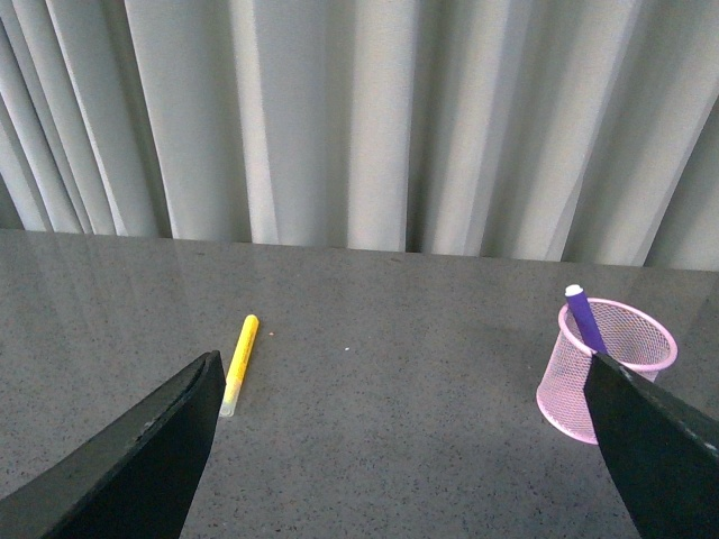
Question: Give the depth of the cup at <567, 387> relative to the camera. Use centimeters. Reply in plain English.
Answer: The cup at <567, 387> has a depth from the camera of 37.8 cm.

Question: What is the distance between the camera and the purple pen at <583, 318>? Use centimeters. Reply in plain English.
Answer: From where the picture was taken, the purple pen at <583, 318> is about 38.0 cm away.

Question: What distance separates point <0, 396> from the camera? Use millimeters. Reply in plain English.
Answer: Point <0, 396> is at a depth of 404 mm.

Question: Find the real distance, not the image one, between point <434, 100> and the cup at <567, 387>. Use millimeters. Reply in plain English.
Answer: Straight-line distance, point <434, 100> to the cup at <567, 387>: 395 mm.

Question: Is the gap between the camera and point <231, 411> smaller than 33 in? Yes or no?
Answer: Yes

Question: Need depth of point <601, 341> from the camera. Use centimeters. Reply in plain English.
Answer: From the viewpoint of this photo, point <601, 341> is 38.6 cm away.

